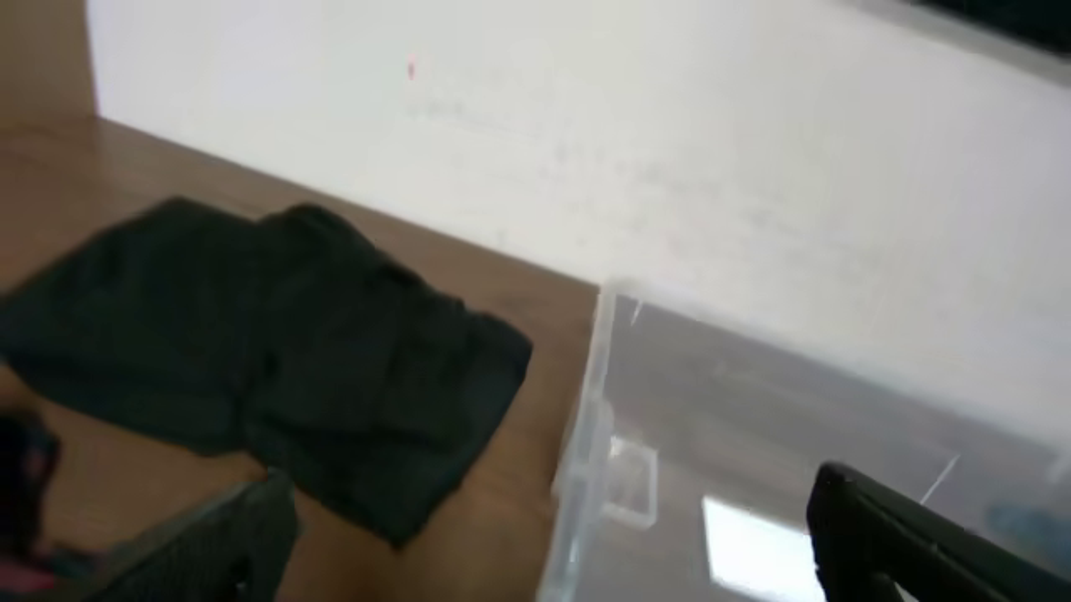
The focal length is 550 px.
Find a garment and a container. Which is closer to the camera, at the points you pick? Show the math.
Garment: at (236, 333), depth ≈ 33.4 cm
Container: at (715, 412), depth ≈ 51.7 cm
Compare the depths: 33.4 < 51.7
Closer to the camera: garment
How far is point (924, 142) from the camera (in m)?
0.546
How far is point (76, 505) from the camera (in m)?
0.275
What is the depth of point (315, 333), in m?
0.352
